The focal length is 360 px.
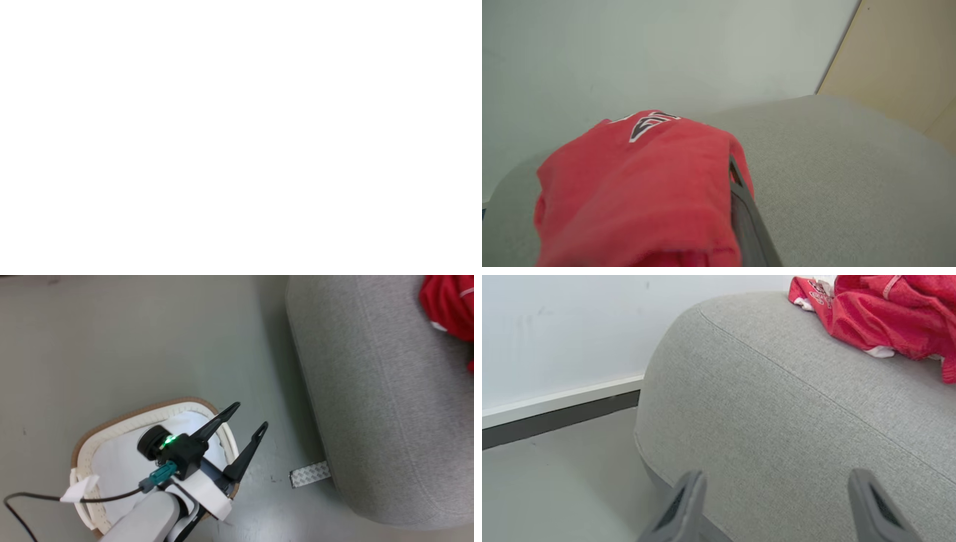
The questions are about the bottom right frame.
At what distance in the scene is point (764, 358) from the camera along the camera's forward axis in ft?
1.240

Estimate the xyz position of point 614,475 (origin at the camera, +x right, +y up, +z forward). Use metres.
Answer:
(-0.173, -0.113, 0.609)

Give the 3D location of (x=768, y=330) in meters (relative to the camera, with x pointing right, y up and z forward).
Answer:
(0.055, 0.085, 0.402)

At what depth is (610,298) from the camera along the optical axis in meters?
0.618

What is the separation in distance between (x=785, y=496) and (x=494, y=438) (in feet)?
1.563

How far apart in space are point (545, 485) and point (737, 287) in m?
0.557

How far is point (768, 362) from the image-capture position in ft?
1.232

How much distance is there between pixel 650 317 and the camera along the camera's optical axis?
2.294 ft

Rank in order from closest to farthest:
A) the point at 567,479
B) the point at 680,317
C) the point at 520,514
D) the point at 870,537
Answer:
the point at 870,537 < the point at 680,317 < the point at 520,514 < the point at 567,479

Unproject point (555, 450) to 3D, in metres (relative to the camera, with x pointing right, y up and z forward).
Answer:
(-0.270, -0.073, 0.624)

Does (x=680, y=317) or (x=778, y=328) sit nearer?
(x=778, y=328)

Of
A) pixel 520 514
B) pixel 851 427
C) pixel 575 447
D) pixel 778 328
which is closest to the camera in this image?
pixel 851 427

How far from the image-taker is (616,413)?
74.8cm

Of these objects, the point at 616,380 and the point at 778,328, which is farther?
the point at 616,380

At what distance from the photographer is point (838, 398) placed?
0.340 meters

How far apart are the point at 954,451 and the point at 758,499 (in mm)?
201

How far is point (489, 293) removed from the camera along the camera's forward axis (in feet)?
1.608

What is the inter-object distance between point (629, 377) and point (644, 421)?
275 millimetres

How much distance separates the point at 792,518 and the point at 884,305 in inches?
9.57

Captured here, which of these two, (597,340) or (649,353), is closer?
(597,340)

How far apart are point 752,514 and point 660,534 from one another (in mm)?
324

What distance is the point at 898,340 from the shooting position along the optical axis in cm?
36.6

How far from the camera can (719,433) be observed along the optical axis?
1.301 ft
